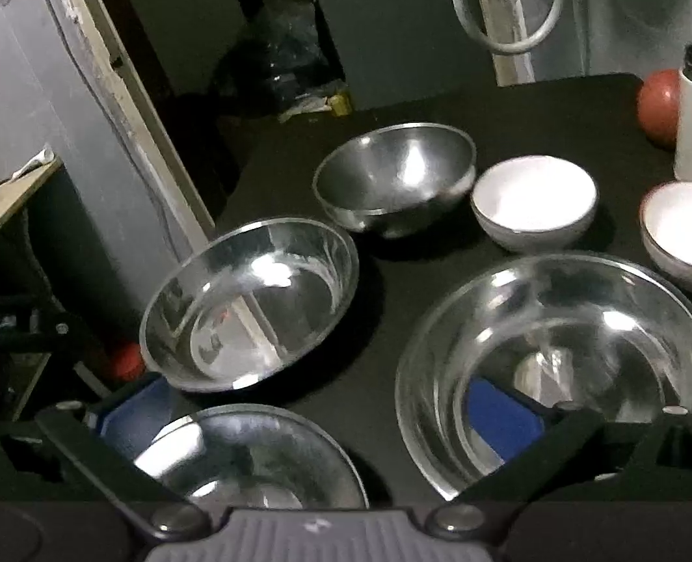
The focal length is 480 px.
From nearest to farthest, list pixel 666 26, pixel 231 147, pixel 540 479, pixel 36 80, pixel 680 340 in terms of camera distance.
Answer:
1. pixel 540 479
2. pixel 680 340
3. pixel 666 26
4. pixel 36 80
5. pixel 231 147

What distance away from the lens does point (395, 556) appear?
0.05 meters

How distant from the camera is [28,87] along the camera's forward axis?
81.2 cm

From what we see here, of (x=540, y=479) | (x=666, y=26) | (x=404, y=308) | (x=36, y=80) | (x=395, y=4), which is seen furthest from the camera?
(x=395, y=4)

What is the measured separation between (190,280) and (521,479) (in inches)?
13.38

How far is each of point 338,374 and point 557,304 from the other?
0.14 meters

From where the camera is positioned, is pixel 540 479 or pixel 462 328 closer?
pixel 540 479

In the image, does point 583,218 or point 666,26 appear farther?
point 666,26

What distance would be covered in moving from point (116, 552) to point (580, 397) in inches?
8.95

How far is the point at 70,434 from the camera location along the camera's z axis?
7.3 cm

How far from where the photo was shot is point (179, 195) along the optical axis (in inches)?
39.55

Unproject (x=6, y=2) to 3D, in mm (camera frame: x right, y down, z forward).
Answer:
(-689, -563, 676)

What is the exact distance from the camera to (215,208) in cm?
112.7

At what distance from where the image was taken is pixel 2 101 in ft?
2.74

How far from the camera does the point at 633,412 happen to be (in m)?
0.20

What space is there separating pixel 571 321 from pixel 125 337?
1337mm

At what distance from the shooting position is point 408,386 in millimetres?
232

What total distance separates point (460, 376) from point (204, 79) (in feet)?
6.14

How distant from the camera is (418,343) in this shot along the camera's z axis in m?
0.25

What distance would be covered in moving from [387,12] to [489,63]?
0.28 m

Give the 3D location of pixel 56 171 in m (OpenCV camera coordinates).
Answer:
(-0.670, -0.250, 0.953)

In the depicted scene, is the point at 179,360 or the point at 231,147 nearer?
the point at 179,360

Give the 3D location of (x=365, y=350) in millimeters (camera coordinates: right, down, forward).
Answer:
(12, 43, 297)
